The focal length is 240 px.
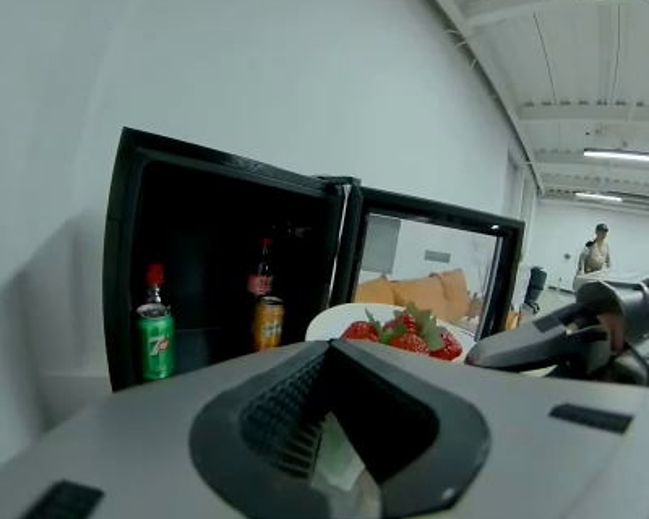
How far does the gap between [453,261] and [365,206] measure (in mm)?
224

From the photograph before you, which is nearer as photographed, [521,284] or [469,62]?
[469,62]

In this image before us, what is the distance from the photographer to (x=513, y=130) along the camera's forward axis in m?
2.921

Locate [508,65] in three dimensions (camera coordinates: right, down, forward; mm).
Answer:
(2058, -2042, 1765)

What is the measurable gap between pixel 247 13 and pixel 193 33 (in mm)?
228

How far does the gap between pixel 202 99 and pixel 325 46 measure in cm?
61.8

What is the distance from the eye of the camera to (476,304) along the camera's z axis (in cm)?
49.3

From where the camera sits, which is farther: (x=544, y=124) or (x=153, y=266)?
(x=544, y=124)

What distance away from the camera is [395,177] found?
4.261ft

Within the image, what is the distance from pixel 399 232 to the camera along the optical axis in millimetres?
460

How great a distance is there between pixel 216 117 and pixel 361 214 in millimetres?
610

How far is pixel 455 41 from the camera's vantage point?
1.489 metres

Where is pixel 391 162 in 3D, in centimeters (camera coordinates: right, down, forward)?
(37.7, -52.9, 125.5)

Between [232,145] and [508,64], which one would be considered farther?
[508,64]

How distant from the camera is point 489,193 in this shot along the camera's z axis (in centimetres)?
246.4

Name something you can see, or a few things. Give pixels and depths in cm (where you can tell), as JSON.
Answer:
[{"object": "fridge", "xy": [221, 268], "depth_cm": 54.8}, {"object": "strawberries", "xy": [404, 333], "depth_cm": 21.1}, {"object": "green can", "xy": [156, 341], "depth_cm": 34.9}, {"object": "plate", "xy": [348, 321]}, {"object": "orange can", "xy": [271, 321], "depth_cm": 50.8}]

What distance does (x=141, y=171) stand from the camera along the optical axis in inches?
9.84

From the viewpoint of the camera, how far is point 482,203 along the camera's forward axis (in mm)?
2347
